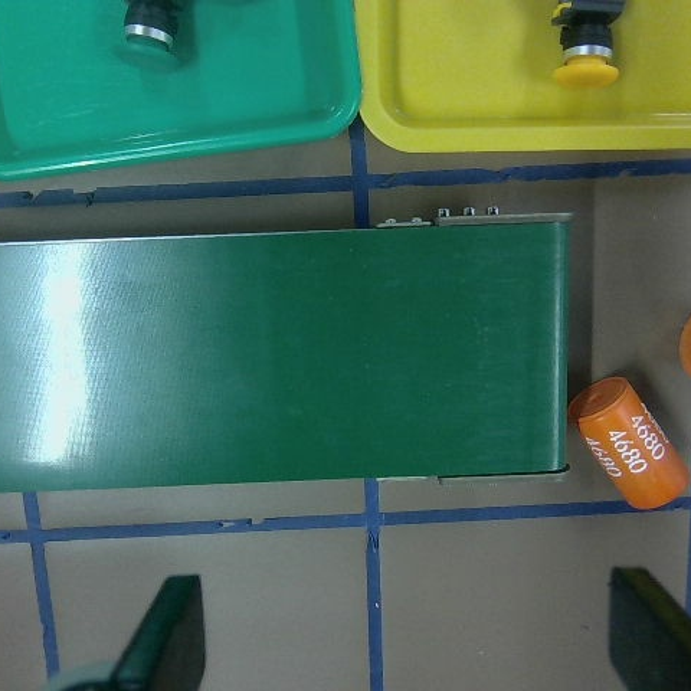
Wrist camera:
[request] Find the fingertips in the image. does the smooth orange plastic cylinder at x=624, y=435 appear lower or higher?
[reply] higher
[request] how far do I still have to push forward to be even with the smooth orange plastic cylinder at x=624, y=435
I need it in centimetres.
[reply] 27.0cm
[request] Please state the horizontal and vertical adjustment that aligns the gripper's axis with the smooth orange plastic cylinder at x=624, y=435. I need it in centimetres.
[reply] 16.2cm right, 3.0cm down
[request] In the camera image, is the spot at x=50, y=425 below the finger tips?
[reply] no
